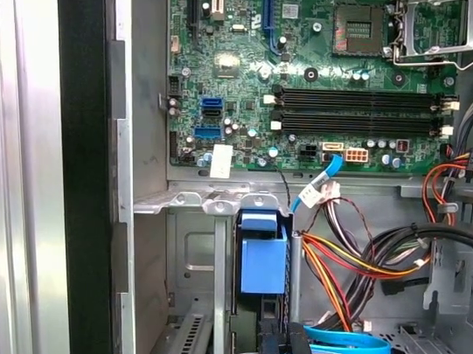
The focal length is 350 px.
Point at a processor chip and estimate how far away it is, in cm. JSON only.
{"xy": [359, 24], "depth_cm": 28.6}
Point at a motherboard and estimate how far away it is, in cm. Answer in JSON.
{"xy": [285, 76], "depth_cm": 28.9}
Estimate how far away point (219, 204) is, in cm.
16.1
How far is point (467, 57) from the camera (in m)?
0.275
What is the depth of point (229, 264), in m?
0.172
